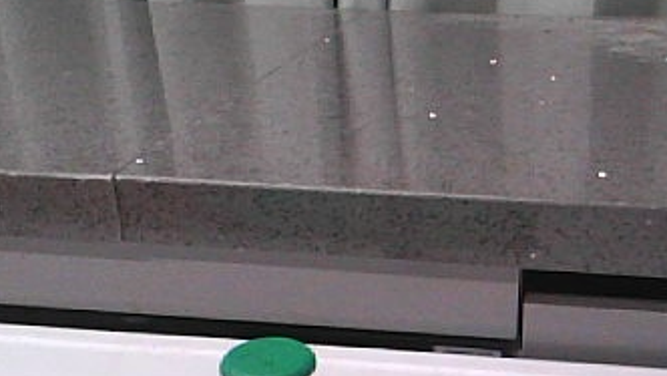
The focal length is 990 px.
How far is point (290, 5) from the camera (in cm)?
100.5
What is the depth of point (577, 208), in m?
0.510
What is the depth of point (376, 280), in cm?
56.1
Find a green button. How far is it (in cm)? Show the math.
Pixel: (266, 364)
Edges: (221, 365), (314, 365)
Size in pixels = 314 - 221 = 93 px
Real size ≈ 3.6 cm
Distance from the camera = focal length * real size / size in pixels = 990 * 3.6 / 93 = 38.3 cm
